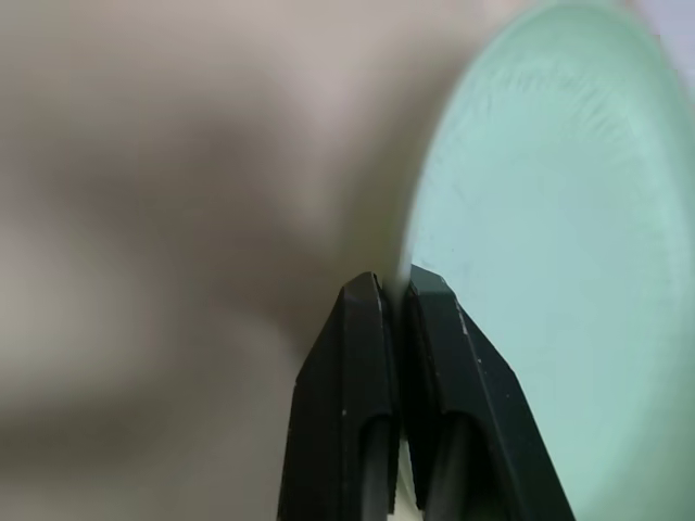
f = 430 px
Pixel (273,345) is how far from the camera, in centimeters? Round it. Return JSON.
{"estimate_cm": 11}

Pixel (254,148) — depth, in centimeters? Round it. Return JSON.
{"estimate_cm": 12}

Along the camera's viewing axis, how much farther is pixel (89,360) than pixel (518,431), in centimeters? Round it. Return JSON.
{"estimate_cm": 3}

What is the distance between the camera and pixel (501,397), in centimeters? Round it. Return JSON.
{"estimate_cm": 6}

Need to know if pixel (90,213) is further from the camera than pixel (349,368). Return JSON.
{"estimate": true}

